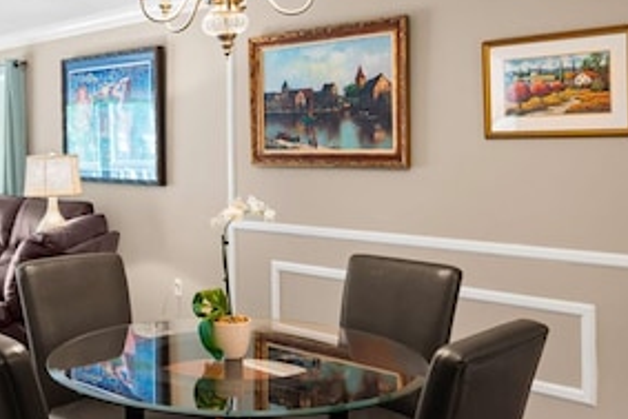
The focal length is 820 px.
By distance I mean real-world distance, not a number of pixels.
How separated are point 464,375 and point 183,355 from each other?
112 centimetres

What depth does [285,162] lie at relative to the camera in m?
4.80

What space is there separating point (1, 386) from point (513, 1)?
3001 millimetres

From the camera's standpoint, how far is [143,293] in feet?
19.1

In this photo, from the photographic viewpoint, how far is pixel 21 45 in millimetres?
6761

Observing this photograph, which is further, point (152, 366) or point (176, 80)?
point (176, 80)

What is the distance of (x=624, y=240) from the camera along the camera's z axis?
3700 mm

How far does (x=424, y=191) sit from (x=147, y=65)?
2287 millimetres

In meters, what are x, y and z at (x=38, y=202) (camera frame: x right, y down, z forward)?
(-2.15, -0.04, 6.18)

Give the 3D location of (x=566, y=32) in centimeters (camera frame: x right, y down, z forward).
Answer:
(107, -78, 373)

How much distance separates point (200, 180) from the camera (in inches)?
210

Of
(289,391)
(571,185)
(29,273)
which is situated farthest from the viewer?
(571,185)

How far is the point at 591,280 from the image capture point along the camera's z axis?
380 cm

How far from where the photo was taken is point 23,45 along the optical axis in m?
6.74

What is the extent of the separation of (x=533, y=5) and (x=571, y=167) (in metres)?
0.74

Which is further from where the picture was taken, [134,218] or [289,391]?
[134,218]

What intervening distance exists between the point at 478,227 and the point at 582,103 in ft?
2.47

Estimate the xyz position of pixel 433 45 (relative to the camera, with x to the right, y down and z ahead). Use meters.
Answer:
(0.58, -0.82, 4.17)

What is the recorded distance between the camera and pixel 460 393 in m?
1.82

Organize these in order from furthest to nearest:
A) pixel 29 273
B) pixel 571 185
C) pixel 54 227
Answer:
pixel 54 227 > pixel 571 185 > pixel 29 273

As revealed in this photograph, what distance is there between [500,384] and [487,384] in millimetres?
70

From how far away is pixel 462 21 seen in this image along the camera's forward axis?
4056 millimetres
